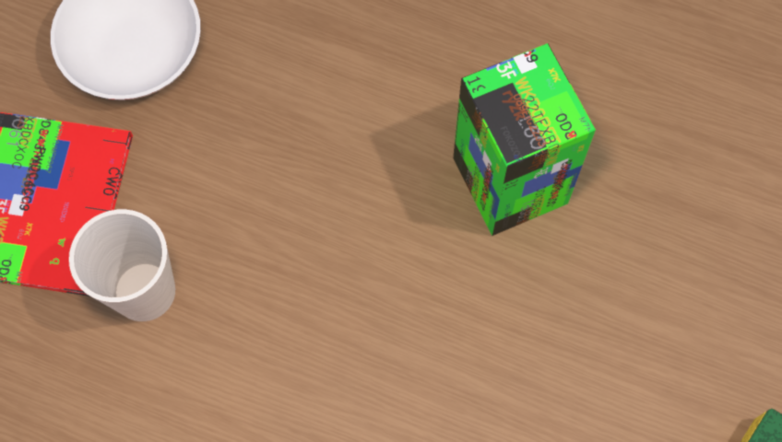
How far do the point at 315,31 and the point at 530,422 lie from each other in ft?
1.153

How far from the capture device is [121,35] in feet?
3.099

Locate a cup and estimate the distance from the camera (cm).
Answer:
[124, 264], 86.9 cm

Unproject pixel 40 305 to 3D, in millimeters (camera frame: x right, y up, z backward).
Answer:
(-258, -62, -874)

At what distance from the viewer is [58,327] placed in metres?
0.868

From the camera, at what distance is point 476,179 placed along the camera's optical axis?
33.86 inches

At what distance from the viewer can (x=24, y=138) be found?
35.78 inches

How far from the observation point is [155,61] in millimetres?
937

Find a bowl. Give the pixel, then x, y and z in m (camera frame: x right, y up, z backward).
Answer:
(124, 44), at (-0.211, 0.140, -0.942)

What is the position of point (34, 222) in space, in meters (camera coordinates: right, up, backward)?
(-0.266, -0.001, -0.886)

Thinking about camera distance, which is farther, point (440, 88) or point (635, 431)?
point (440, 88)

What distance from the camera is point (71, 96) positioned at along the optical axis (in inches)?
36.67

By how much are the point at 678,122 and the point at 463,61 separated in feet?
0.570

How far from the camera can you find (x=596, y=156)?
2.985 ft

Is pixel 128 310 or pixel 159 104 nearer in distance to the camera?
pixel 128 310

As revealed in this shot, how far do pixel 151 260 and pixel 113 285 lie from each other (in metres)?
0.033

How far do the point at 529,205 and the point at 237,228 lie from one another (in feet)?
0.719

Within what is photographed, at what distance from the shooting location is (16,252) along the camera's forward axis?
2.880ft
